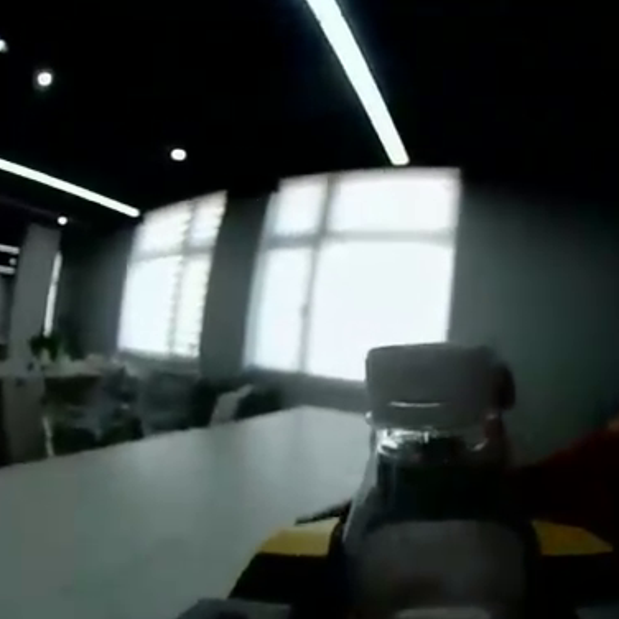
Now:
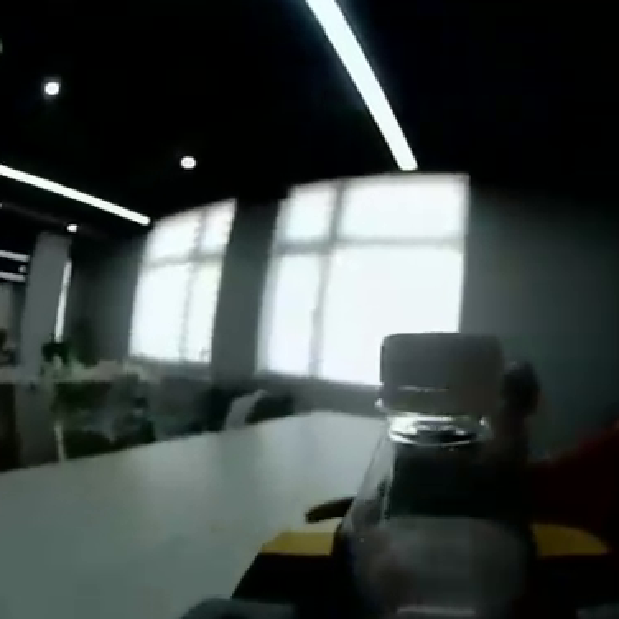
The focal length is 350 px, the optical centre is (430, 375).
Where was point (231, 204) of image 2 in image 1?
[221, 197]
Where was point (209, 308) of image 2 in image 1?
[198, 302]
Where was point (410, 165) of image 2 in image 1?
[402, 159]
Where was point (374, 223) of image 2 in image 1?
[364, 216]
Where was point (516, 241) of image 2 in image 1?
[507, 237]
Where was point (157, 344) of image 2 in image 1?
[145, 338]
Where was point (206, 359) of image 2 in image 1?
[194, 353]
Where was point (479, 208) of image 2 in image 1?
[471, 203]
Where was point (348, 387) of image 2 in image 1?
[336, 383]
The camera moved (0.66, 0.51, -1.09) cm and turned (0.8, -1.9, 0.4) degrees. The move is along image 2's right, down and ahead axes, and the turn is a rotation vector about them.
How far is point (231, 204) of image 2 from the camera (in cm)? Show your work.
Match in image 1: (221, 197)
Lens distortion: too large to triangulate
Depth: about 293.9 cm
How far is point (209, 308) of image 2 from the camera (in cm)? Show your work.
Match in image 1: (198, 302)
Lens distortion: too large to triangulate
Depth: about 297.1 cm
